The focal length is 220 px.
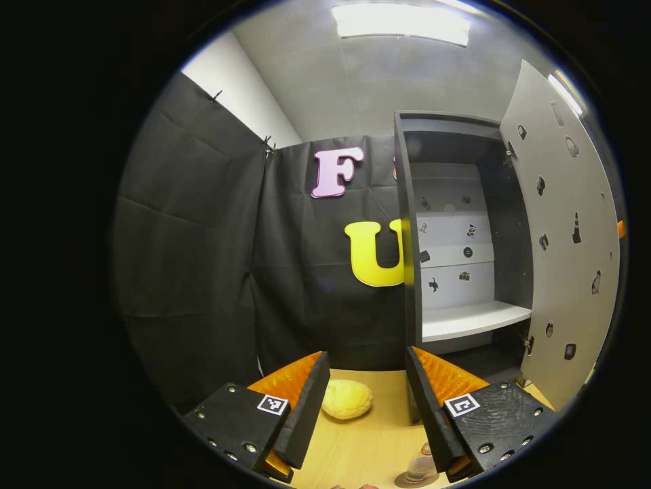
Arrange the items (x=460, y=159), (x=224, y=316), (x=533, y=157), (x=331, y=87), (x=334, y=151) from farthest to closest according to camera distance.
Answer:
(x=331, y=87)
(x=334, y=151)
(x=224, y=316)
(x=460, y=159)
(x=533, y=157)

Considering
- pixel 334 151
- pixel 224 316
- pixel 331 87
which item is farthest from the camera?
pixel 331 87

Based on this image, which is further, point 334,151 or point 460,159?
point 334,151

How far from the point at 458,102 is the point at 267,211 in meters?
2.642

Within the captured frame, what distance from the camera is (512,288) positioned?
0.482 meters

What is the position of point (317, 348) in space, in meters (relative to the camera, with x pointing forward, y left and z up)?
(0.918, 0.061, -0.552)

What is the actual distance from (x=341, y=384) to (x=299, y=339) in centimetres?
43.1

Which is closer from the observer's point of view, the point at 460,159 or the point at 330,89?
the point at 460,159

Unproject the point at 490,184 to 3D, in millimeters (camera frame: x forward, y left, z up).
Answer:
(592, -591, 261)

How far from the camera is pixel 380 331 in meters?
0.852

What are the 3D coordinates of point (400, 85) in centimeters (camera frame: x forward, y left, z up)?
(173.4, -72.9, 210.3)

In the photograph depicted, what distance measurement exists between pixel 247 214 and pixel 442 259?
3.334 feet

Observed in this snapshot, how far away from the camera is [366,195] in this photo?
1037mm

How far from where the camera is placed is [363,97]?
6.708 feet

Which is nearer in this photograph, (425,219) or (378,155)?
(425,219)

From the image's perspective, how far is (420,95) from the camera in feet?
5.912

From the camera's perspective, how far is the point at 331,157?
46.32 inches

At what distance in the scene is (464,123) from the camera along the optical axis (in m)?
0.466

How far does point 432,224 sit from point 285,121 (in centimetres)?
265.8

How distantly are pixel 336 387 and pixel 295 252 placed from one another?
0.700 m

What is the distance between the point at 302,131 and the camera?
2842 millimetres

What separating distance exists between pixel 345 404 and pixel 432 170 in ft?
3.204

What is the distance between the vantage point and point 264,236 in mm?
1137
